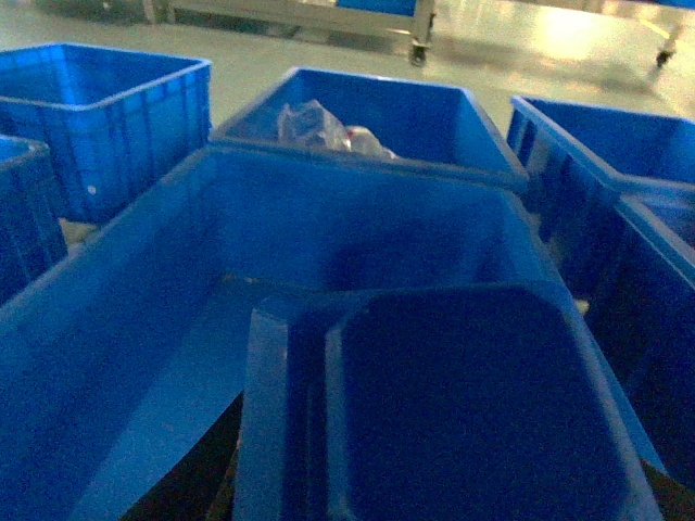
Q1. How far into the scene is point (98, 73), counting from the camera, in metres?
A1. Around 0.869 metres.

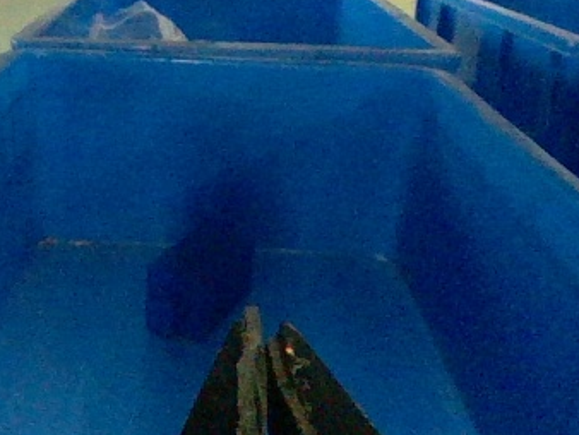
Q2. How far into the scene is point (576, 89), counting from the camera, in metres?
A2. Around 0.566 metres.

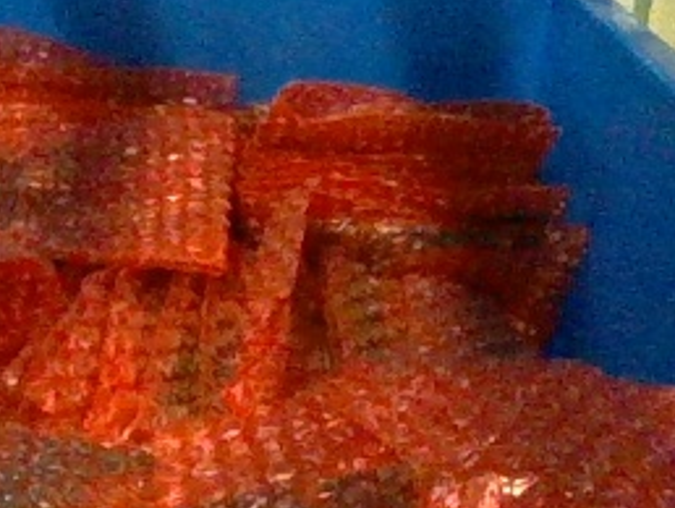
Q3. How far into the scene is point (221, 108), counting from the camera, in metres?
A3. Around 0.510 metres.

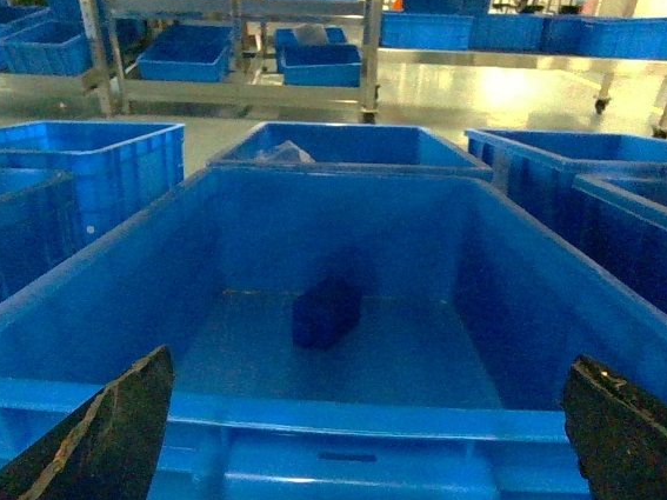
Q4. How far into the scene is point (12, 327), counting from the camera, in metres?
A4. Around 0.208 metres.

